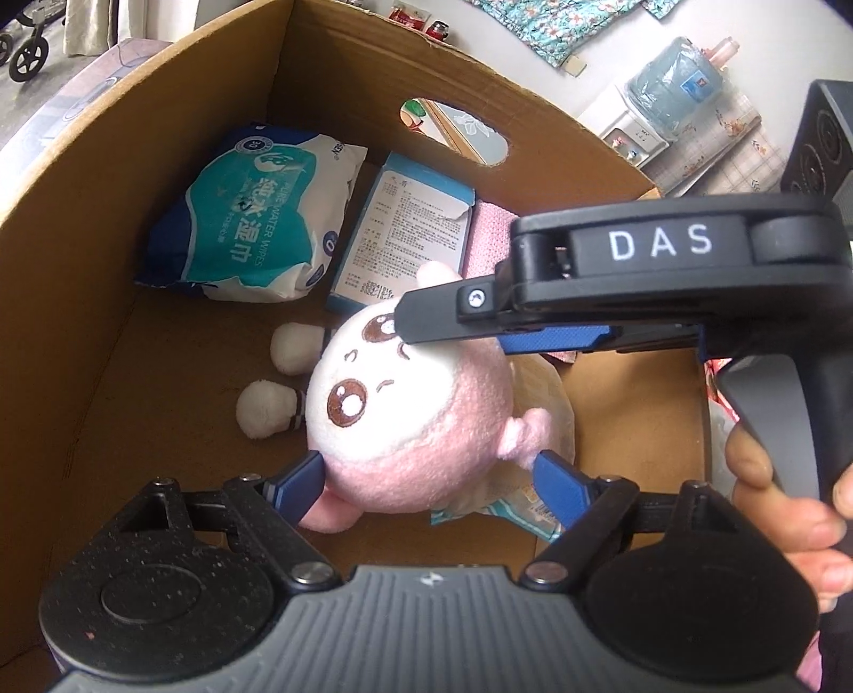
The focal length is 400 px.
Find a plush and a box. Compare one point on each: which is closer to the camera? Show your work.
Plush: pixel (407, 424), depth ≈ 12.7 cm
Box: pixel (122, 381), depth ≈ 15.1 cm
Depths: 12.7 < 15.1
Closer to the camera: plush
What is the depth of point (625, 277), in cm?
6.3
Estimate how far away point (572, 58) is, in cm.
120.1
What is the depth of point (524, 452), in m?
0.15
